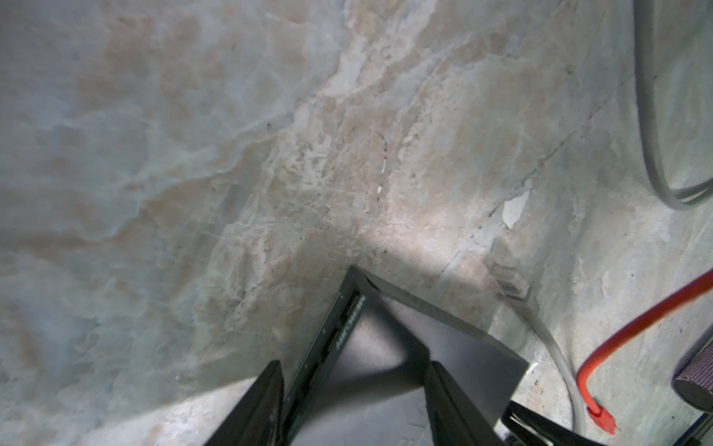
the surface at (304, 93) compared to the surface at (526, 241), nearer: The surface at (304, 93)
the surface at (140, 364) compared to the surface at (86, 39), nearer: The surface at (86, 39)
the surface at (539, 183) compared to the surface at (562, 371), nearer: The surface at (539, 183)
the surface at (451, 352) depth: 9.8 cm
d(the surface at (526, 241), the surface at (562, 371)): 11.7 cm
dist the surface at (86, 39) to the surface at (304, 93): 5.4 cm
